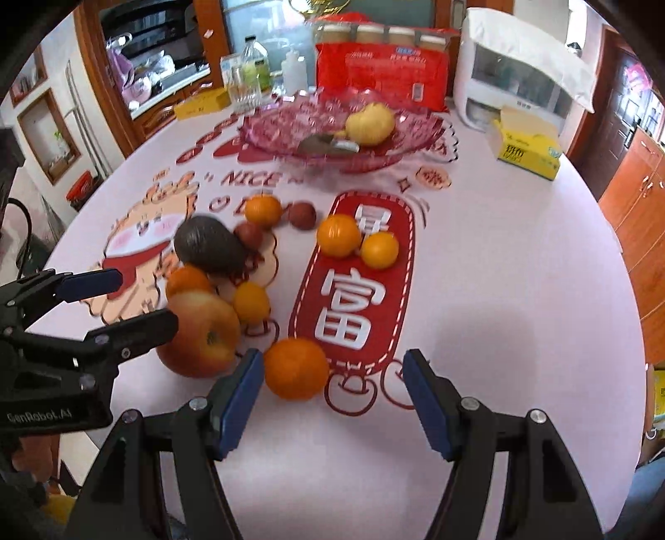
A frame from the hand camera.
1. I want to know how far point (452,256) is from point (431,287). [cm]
4.7 centimeters
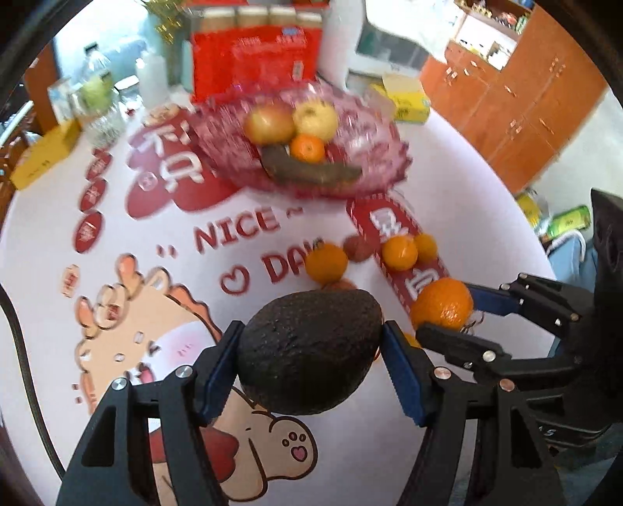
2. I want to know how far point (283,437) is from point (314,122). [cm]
35.2 centimeters
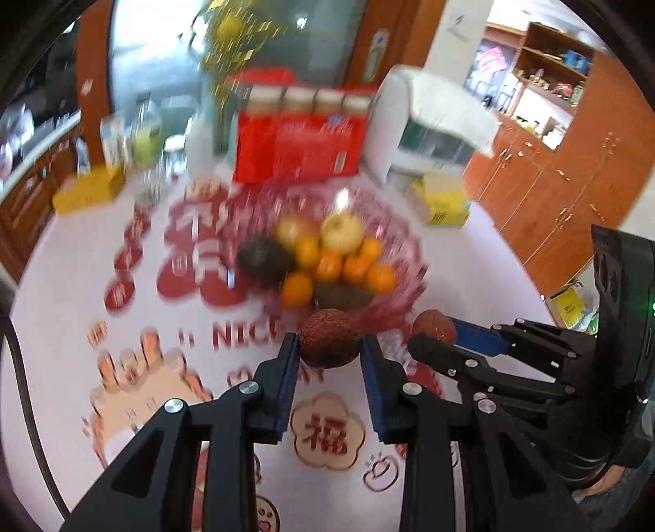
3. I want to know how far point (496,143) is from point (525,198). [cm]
52.8 centimeters
